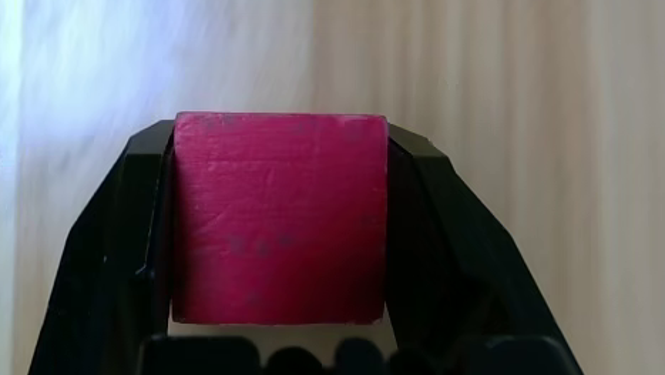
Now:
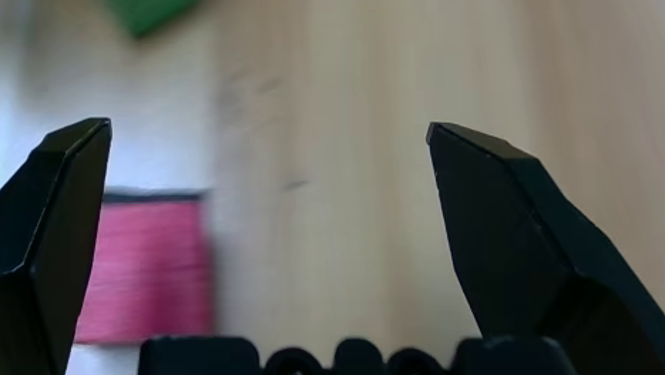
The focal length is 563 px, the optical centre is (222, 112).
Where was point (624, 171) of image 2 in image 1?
out of view
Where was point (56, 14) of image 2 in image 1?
out of view
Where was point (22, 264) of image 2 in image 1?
on the gripper
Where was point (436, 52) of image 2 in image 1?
out of view
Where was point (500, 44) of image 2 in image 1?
out of view
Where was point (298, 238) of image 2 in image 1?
out of view
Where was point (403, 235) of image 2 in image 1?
out of view
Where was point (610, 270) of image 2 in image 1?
on the gripper
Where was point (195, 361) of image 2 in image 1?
on the gripper
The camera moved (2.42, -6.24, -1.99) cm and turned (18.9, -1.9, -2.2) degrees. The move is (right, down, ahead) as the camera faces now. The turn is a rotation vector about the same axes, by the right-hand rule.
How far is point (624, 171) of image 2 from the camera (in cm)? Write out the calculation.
Match in image 1: out of view, so can't triangulate
Depth by eye ≈ 21.1 cm
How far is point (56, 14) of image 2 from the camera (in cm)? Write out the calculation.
Match in image 1: out of view, so can't triangulate
Depth by eye ≈ 23.7 cm
